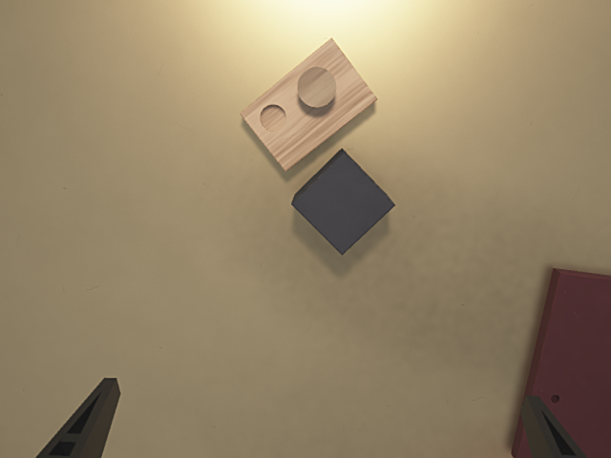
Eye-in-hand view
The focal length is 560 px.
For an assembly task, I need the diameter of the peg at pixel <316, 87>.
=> 0.020 metres
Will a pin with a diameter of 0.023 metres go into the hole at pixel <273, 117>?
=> no
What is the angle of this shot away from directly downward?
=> 12°
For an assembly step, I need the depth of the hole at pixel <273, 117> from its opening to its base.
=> 0.004 metres
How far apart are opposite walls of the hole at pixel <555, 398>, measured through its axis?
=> 0.005 metres
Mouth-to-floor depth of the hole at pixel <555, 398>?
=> 0.003 metres
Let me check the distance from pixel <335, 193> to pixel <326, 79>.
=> 0.059 metres
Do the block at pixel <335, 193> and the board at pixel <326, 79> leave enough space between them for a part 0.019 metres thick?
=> no
